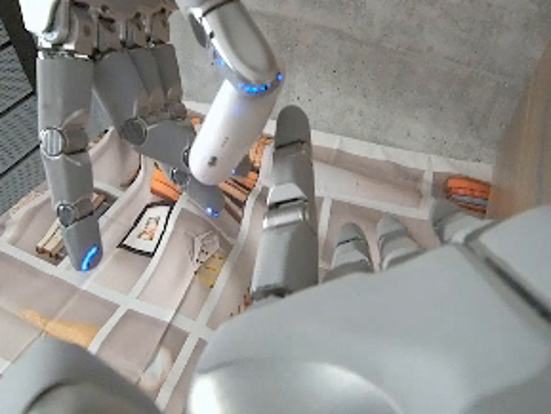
How far into the scene is the point at x=513, y=54, counting from the camera? I'd say 31.1 in.
Say whether the point at x=546, y=0 is located less than 50 in from the camera that shot this. Write 1 for yes and 0 for no. 1
Please tell me the depth of the point at x=410, y=124 as seen from the camera. The camera is 38.0 in from the point at x=410, y=124.
distance camera the point at x=546, y=191 Approximately 18.5 in.
Depth reading at the point at x=197, y=241? The camera is 30.4 in from the point at x=197, y=241.
The point at x=115, y=241 is how far from the camera? Roughly 32.2 in.
So is the point at x=102, y=10 further from the camera than 4 in, would you say? Write 1 for yes and 0 for no. 1
